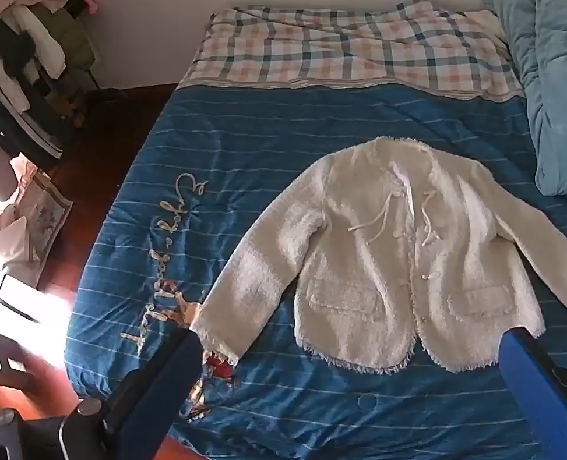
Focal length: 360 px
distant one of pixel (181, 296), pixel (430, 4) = pixel (430, 4)
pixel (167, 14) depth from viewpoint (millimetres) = 1431
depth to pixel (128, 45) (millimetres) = 1631
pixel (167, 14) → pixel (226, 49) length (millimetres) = 563
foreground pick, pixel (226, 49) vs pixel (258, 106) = pixel (258, 106)
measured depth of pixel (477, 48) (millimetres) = 937
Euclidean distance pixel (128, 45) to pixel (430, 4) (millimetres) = 1499
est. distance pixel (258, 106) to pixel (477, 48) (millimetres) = 731
